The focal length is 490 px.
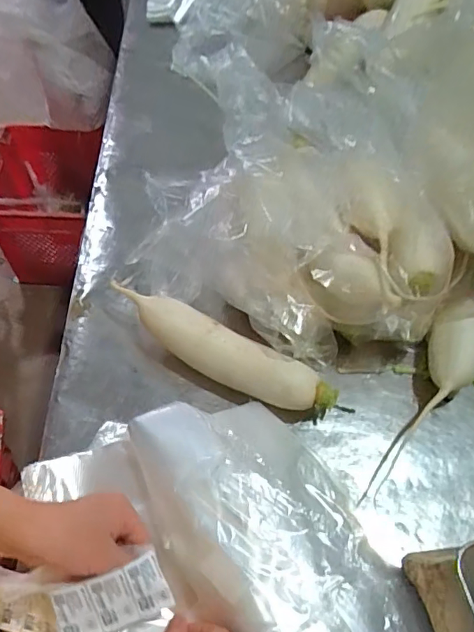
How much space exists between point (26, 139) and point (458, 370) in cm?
176.6

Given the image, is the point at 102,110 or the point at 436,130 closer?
the point at 436,130

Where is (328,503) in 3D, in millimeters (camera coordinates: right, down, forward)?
(85, 179, 441)

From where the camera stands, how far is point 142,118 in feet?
3.07

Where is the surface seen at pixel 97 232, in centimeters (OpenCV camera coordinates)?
(-21.2, -11.4, 74.8)

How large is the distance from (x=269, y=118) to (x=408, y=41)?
0.16m

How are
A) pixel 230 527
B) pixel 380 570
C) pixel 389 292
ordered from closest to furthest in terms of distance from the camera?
pixel 230 527 < pixel 380 570 < pixel 389 292

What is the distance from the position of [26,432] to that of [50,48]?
109.9 cm

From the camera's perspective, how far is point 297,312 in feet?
1.80

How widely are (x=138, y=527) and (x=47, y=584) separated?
0.09 meters

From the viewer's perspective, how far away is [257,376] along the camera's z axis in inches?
21.37

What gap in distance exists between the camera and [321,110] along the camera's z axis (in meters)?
0.60

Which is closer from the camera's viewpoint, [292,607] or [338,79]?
[292,607]

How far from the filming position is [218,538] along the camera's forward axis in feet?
1.22

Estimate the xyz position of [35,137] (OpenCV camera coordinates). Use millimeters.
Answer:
(-734, -608, 1842)

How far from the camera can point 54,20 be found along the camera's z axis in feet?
5.29

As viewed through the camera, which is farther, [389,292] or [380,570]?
[389,292]

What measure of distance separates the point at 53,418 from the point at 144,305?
0.565 feet

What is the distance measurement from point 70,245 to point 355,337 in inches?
49.18

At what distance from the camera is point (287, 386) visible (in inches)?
21.16

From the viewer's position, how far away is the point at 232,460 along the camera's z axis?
42.5 centimetres

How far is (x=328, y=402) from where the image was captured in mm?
529

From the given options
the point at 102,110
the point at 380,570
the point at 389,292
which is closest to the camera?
the point at 380,570
